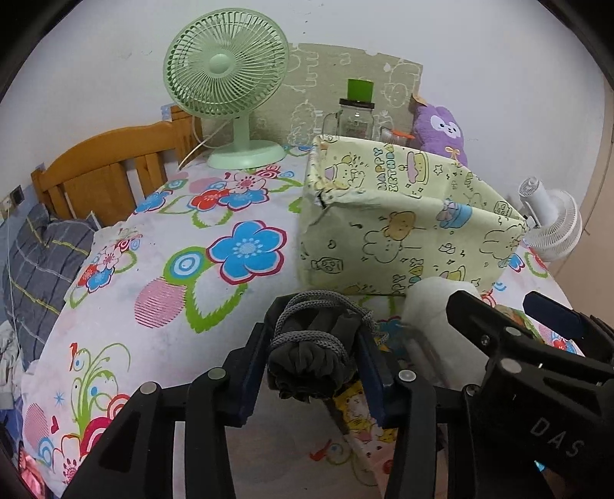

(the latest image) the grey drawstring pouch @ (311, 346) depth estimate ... 3.7 inches
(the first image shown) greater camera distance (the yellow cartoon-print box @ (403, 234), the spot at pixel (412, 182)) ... the spot at pixel (412, 182)
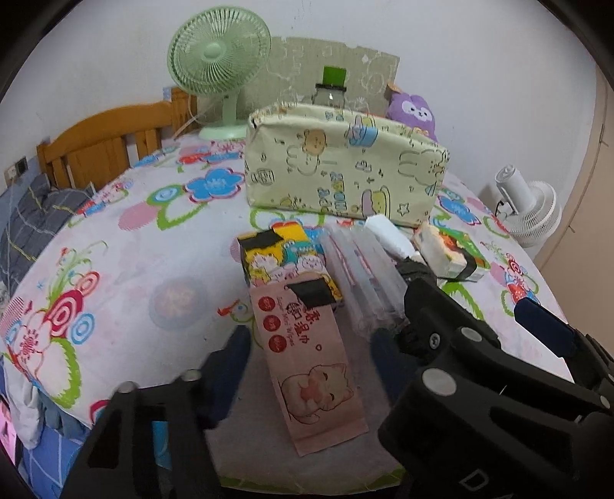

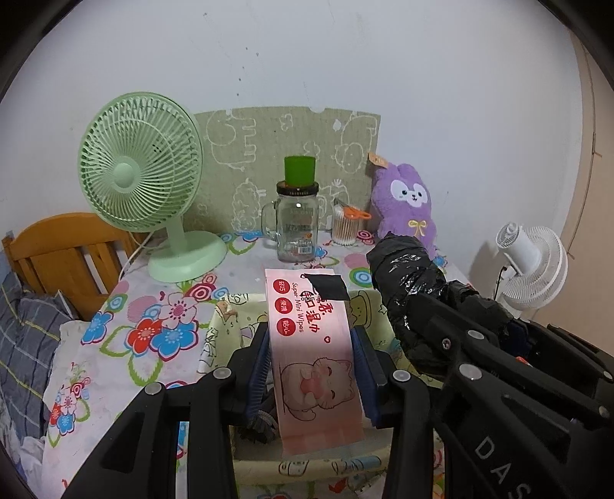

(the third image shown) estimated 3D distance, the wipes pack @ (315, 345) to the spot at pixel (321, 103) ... 18.8 inches
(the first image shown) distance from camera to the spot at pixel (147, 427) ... 1.7 inches
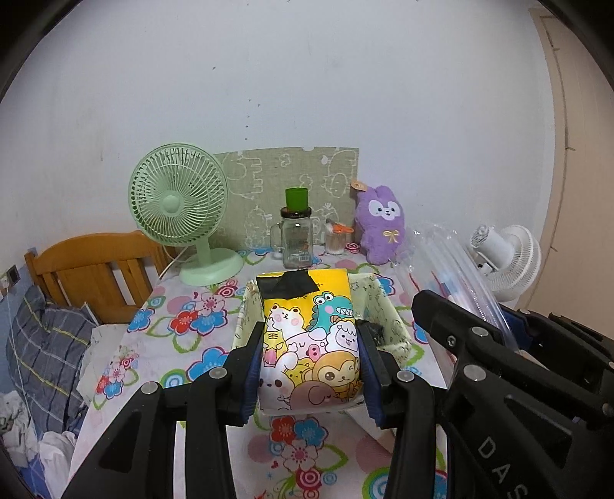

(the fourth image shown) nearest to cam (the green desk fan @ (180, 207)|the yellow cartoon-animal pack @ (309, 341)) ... the yellow cartoon-animal pack
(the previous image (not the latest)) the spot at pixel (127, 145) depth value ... 7.8 inches
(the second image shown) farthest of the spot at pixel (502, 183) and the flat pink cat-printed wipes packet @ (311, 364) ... the spot at pixel (502, 183)
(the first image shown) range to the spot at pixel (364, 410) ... 4.4 inches
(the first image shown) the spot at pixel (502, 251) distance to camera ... 6.2 inches
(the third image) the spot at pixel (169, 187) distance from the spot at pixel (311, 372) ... 11.5 inches
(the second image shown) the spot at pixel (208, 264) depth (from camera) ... 6.9 inches
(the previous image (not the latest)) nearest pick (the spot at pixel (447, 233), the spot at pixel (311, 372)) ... the spot at pixel (311, 372)
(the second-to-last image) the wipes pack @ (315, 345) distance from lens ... 4.0 inches
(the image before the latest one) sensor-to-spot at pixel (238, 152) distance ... 17.3 inches
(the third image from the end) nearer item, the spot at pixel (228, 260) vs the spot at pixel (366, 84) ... the spot at pixel (228, 260)
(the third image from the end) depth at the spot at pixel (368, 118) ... 11.2 inches
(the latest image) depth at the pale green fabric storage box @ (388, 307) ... 11.5 inches
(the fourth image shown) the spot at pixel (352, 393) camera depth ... 3.4 inches
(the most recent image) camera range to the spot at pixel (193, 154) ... 13.8 inches
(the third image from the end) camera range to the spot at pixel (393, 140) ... 7.0 inches
